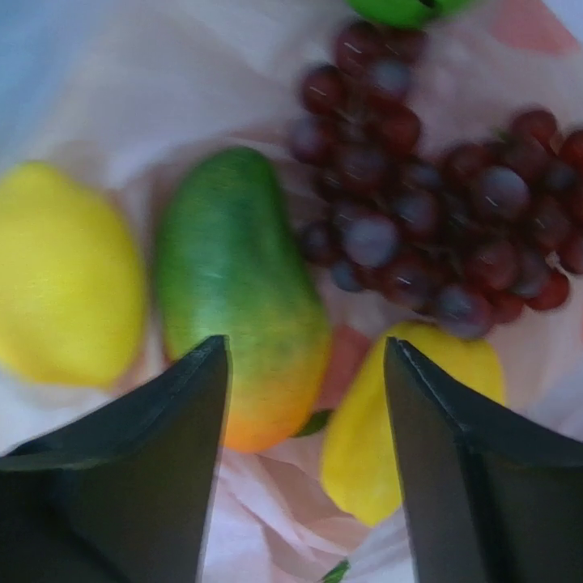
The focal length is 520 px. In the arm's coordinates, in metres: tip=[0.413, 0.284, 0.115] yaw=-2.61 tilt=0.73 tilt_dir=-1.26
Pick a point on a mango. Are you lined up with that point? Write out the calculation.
Mango: at (237, 291)
Where the gripper would land, going straight down: (285, 314)
Error right in the picture ~ -0.018 m
Error up in the picture ~ 0.009 m
Picture right, in the arm's axes = (cos(yaw), sin(yaw)) = (cos(-2.61), sin(-2.61)) = (-0.862, -0.507)
Picture up, in the arm's axes = (-sin(yaw), cos(yaw)) = (0.507, -0.862)
Move = error right * picture right + error up * picture up = -0.018 * (-0.862, -0.507) + 0.009 * (0.507, -0.862) = (0.020, 0.001) m
Target = tip + move = (0.413, 0.284) + (0.020, 0.001) = (0.433, 0.285) m
Length of the move = sqrt(0.020**2 + 0.001**2) = 0.02002 m
Lined up (within 0.02 m)? 0.02002 >= 0.02, so no
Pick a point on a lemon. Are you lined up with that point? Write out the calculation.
Lemon: at (48, 273)
Where the gripper would land, going straight down: (285, 314)
Error right in the picture ~ -0.082 m
Error up in the picture ~ 0.018 m
Picture right, in the arm's axes = (cos(yaw), sin(yaw)) = (cos(-2.61), sin(-2.61)) = (-0.862, -0.507)
Picture up, in the arm's axes = (-sin(yaw), cos(yaw)) = (0.507, -0.862)
Move = error right * picture right + error up * picture up = -0.082 * (-0.862, -0.507) + 0.018 * (0.507, -0.862) = (0.080, 0.026) m
Target = tip + move = (0.413, 0.284) + (0.080, 0.026) = (0.493, 0.310) m
Length of the move = sqrt(0.080**2 + 0.026**2) = 0.084 m
Lined up (within 0.02 m)? 0.084 >= 0.02, so no
